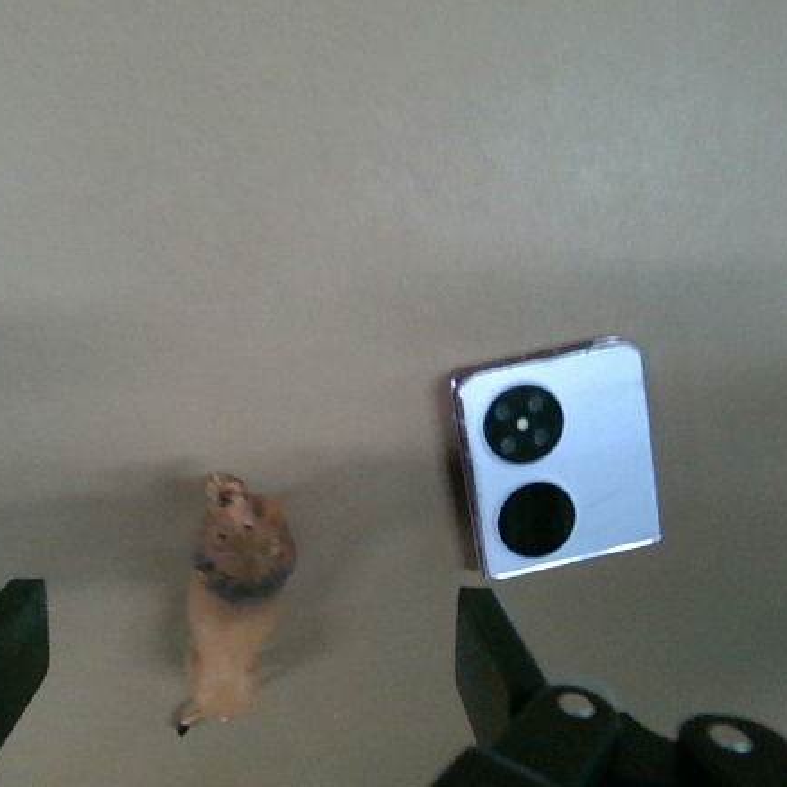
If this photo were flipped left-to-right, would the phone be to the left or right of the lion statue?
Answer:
left
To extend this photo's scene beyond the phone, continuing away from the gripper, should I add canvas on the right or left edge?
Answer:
right
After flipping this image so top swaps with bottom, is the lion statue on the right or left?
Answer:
left
